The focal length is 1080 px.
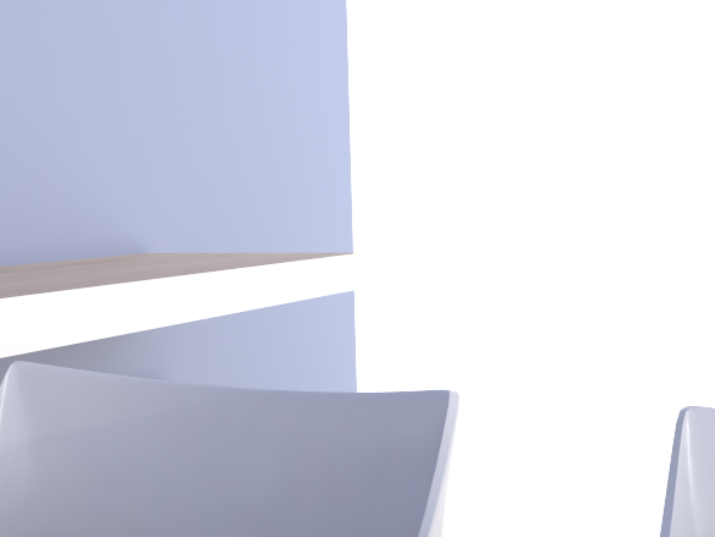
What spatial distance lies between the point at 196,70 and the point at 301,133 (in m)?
0.45

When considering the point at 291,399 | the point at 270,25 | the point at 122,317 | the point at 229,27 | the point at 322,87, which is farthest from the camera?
the point at 322,87

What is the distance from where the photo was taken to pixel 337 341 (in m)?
2.78

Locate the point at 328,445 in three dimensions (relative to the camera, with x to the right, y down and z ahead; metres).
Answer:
(-0.02, 0.14, 0.88)

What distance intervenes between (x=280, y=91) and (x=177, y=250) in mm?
552

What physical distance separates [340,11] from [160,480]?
202 centimetres

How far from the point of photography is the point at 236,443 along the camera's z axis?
93 cm

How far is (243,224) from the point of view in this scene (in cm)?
238

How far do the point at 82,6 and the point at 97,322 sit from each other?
861 mm

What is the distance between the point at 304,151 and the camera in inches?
103

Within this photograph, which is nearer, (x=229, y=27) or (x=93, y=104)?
(x=93, y=104)

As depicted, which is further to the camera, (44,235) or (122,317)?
(44,235)

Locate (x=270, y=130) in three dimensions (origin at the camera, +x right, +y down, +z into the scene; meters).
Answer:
(-0.20, -0.32, 2.48)

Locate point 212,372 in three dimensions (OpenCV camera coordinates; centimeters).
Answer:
(-31, 22, 227)

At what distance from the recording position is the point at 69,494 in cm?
96

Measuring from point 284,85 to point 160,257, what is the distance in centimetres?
79

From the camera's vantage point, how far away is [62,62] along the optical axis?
1.84m

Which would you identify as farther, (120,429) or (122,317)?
(122,317)

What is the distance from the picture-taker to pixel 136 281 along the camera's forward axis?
130 cm

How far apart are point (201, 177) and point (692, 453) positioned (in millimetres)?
1634

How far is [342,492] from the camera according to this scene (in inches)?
33.9

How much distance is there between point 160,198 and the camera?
2101 mm

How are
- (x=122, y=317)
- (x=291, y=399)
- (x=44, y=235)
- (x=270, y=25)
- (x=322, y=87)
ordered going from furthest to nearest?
(x=322, y=87) > (x=270, y=25) > (x=44, y=235) > (x=122, y=317) > (x=291, y=399)
